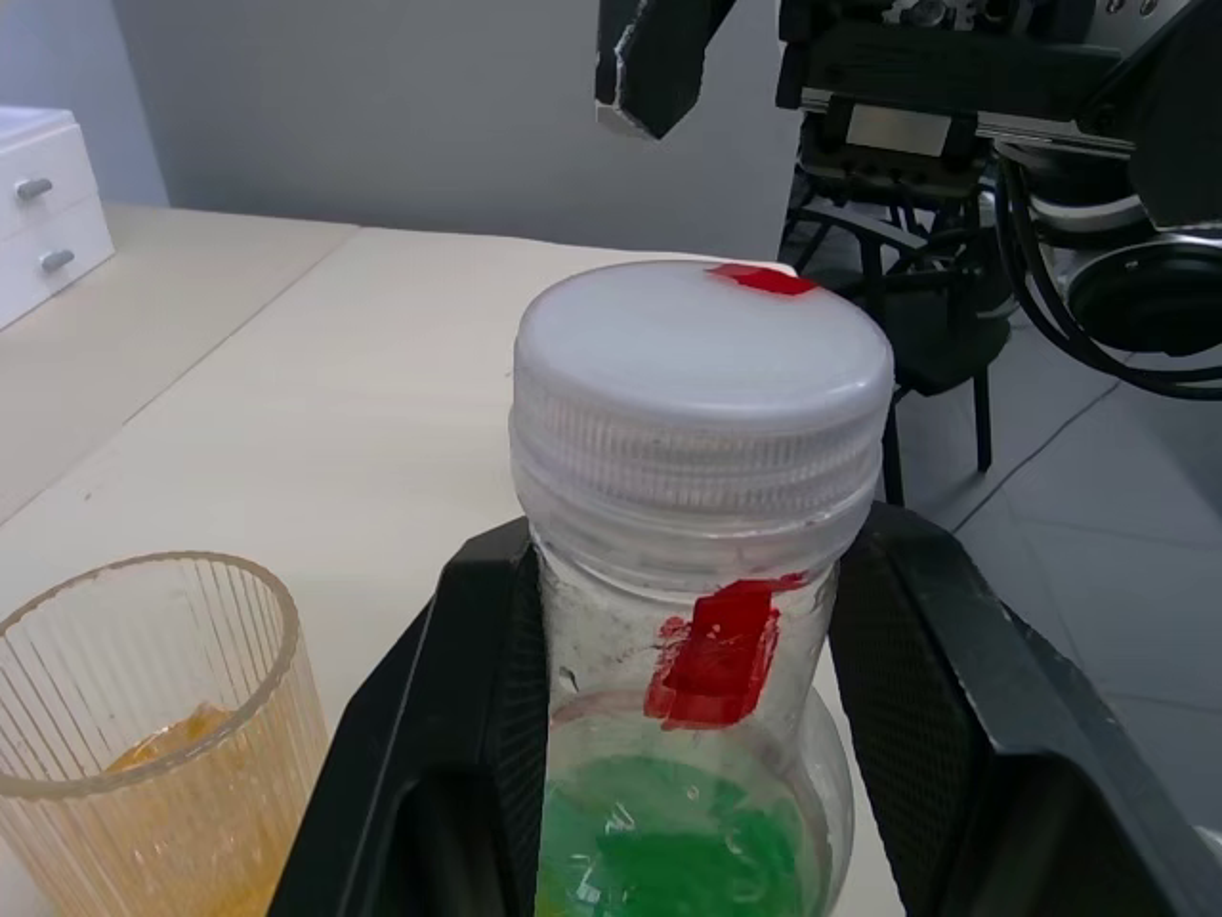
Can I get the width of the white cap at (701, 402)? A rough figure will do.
~3 cm

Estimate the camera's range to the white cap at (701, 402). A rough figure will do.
~6 cm

